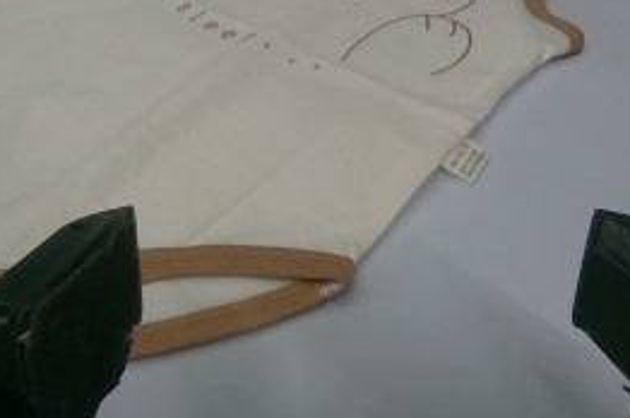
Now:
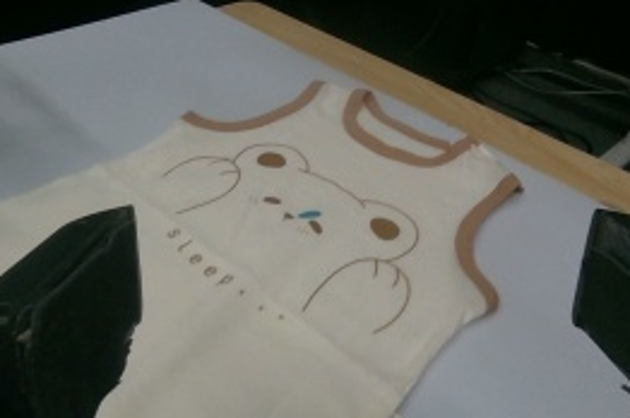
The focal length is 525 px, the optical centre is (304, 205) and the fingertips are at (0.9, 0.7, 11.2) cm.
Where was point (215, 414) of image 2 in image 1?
[242, 149]
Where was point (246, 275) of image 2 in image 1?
[271, 32]
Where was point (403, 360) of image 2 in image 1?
[471, 94]
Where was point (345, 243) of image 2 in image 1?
[387, 4]
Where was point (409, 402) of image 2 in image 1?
[484, 129]
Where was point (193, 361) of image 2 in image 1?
[213, 106]
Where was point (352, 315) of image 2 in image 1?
[403, 61]
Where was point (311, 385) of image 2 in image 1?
[359, 119]
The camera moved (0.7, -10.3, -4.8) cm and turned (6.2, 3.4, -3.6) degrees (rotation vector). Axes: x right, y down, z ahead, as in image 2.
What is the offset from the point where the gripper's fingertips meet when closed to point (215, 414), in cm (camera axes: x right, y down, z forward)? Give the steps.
Same point in image 1: (242, 149)
Lens distortion: small
Corrected for the turn = (242, 149) rotated by (-6.2, -3.4, 3.6) degrees = (212, 201)
Parallax in y = 201 - 414 = -213 px
Pixels from centre = 201 - 205 = -4 px
Depth = (focal length * move down - pixels from centre * move ahead) / parallax = (525 * (-10.3) - (-4) * (-4.8)) / (-213) = (-5407.5 - 19.2) / (-213) = -5426.7 / (-213) = 25.5 cm
Right of the camera = (x - centre x) * depth / focal length = (215 - 304) * 25.5 / 525 = -4.3 cm
Down from the camera = (y - centre y) * depth / focal length = (414 - 205) * 25.5 / 525 = 10.2 cm
From the fingertips = (right, down, depth) - fingertips = (-4.3, 10.2, 25.5) - (0.9, 0.7, 11.2) = (-5.2, 9.5, 14.3) cm
Would the fingertips close on that exact spot? no
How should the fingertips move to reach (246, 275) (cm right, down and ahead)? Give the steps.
Same point in image 1: (271, 32)
Lens distortion: small
Corrected for the turn = (271, 32) rotated by (-6.2, -3.4, 3.6) degrees = (250, 90)
Parallax in y = 90 - 275 = -185 px
Pixels from centre = 90 - 205 = -115 px
Depth = (focal length * move down - pixels from centre * move ahead) / parallax = (525 * (-10.3) - (-115) * (-4.8)) / (-185) = (-5407.5 - 552) / (-185) = -5959.5 / (-185) = 32.2 cm
Right of the camera = (x - centre x) * depth / focal length = (246 - 304) * 32.2 / 525 = -3.6 cm
Down from the camera = (y - centre y) * depth / focal length = (275 - 205) * 32.2 / 525 = 4.3 cm
From the fingertips = (right, down, depth) - fingertips = (-3.6, 4.3, 32.2) - (0.9, 0.7, 11.2) = (-4.5, 3.6, 21.0) cm
Would the fingertips close on that exact spot? no
